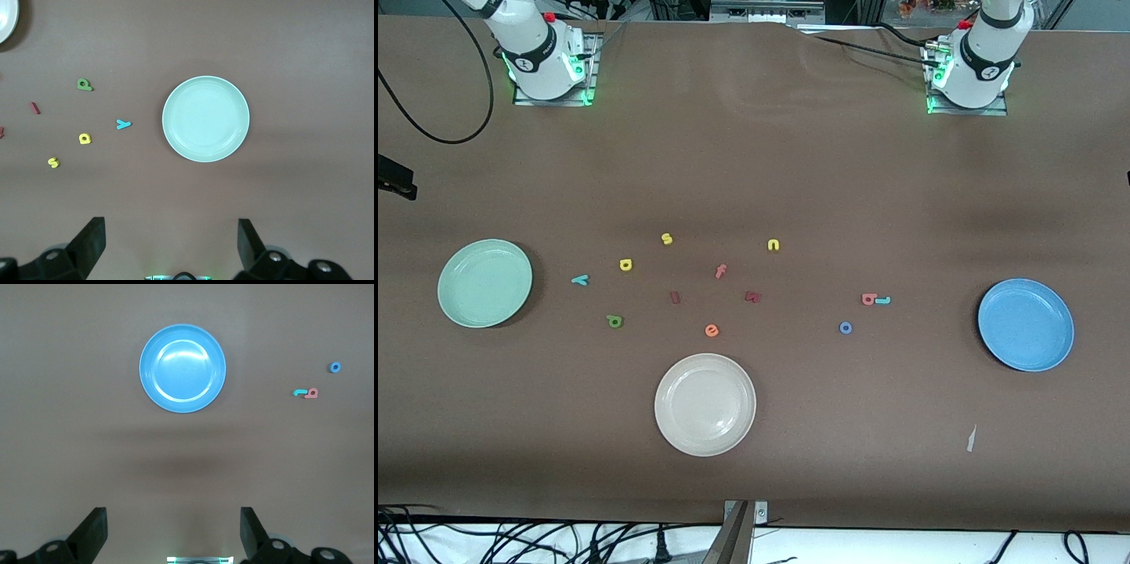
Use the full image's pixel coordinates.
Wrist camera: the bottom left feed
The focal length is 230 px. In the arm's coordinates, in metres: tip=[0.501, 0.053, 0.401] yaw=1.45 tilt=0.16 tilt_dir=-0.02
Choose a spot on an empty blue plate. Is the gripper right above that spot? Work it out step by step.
Empty blue plate: at (182, 367)
Going straight down, the gripper lands at: (181, 412)
Offset right in the picture ~ 0.004 m
Offset up in the picture ~ 0.103 m
Picture right, in the arm's axes = (cos(yaw), sin(yaw)) = (cos(1.45), sin(1.45)) = (0.121, 0.993)
Picture up, in the arm's axes = (-sin(yaw), cos(yaw)) = (-0.993, 0.121)
Move = offset right * picture right + offset up * picture up = 0.004 * (0.121, 0.993) + 0.103 * (-0.993, 0.121) = (-0.102, 0.016) m
New position = tip + move = (0.501, 0.053) + (-0.102, 0.016) = (0.399, 0.069) m
Length of the move = sqrt((-0.102)**2 + 0.016**2) = 0.103 m
Lined up (within 0.02 m)? 0.103 >= 0.02, so no
